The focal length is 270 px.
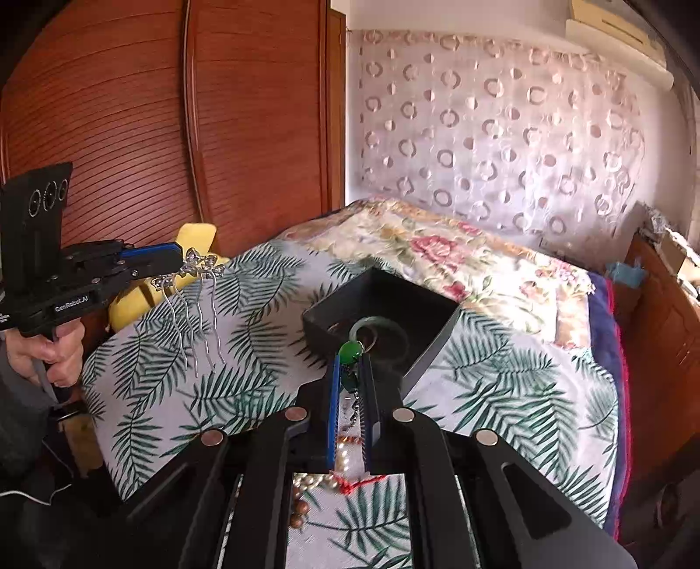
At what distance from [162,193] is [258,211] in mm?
448

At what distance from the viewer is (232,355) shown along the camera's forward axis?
1.010 feet

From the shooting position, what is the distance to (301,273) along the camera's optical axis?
17.69 inches

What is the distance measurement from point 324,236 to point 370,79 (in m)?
1.655

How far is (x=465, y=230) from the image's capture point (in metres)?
1.283

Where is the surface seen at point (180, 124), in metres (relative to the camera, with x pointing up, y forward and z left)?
(0.584, 0.647, 0.575)

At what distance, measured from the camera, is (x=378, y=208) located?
4.539 ft

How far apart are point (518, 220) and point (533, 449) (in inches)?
77.54

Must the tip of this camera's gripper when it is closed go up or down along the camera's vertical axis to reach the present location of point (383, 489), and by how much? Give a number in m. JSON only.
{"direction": "down", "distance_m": 0.129}

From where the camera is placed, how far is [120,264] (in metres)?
0.137

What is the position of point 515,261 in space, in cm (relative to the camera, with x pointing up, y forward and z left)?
(15.3, 105.8, -76.5)

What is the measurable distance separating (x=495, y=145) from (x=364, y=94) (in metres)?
1.137

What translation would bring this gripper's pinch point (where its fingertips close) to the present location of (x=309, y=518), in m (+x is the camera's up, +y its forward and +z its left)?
(-0.146, 0.035, 0.033)

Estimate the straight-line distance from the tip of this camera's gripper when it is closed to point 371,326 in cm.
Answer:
19.9

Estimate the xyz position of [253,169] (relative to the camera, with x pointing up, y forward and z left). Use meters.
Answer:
(0.517, 0.970, 0.388)

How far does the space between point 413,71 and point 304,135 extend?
1.223 meters

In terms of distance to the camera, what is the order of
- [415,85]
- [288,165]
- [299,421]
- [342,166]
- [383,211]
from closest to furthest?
[299,421] → [288,165] → [383,211] → [415,85] → [342,166]

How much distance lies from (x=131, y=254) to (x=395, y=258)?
96.1 centimetres

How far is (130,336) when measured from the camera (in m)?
0.322

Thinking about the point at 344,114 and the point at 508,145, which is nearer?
the point at 508,145

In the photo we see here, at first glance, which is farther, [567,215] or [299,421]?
[567,215]

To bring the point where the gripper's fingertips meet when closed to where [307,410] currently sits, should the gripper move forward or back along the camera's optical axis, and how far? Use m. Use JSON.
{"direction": "back", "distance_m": 0.049}

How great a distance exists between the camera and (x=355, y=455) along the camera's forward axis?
21.2cm

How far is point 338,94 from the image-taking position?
1.763 meters

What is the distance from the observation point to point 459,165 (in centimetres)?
172.8

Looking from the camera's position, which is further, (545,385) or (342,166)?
(342,166)

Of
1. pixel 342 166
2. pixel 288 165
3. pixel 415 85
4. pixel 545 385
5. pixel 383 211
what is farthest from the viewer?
pixel 342 166
